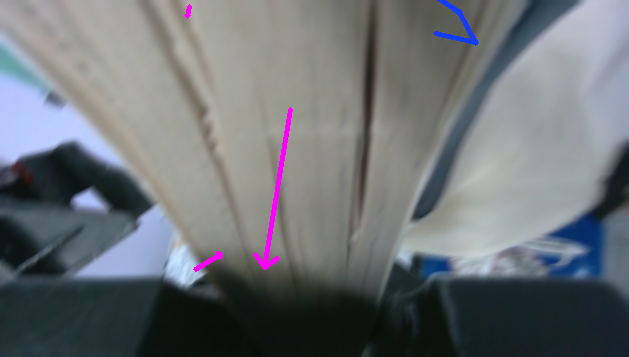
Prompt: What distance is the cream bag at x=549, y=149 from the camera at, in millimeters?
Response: 218

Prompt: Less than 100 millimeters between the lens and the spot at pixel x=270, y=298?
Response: Yes.

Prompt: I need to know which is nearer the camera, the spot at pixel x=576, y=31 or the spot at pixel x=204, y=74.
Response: spot at pixel x=204, y=74

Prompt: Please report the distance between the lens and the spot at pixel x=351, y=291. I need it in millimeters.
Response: 65

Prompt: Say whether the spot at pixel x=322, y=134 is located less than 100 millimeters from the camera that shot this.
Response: Yes.

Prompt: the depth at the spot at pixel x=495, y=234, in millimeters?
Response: 247

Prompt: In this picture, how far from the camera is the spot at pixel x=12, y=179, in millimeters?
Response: 262

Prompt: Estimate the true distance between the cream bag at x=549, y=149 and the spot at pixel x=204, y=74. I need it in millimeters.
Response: 245

